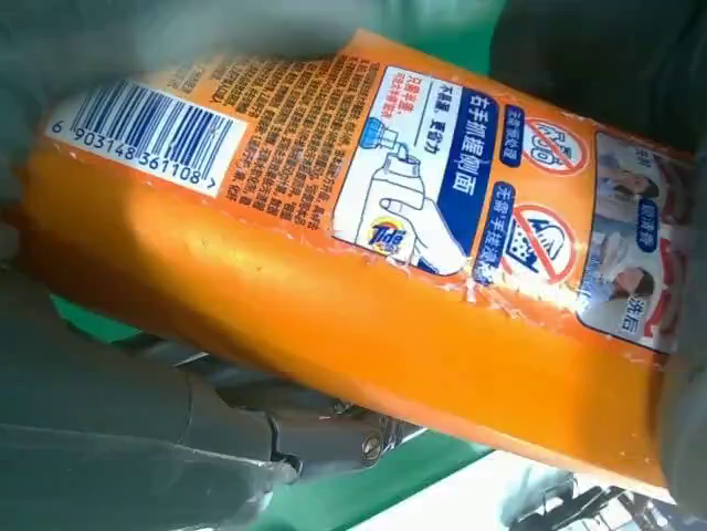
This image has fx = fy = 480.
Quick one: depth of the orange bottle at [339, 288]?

9.1 centimeters.

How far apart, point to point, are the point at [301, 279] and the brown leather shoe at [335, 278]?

I don't see a brown leather shoe.

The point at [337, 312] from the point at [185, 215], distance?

3.3 centimeters.

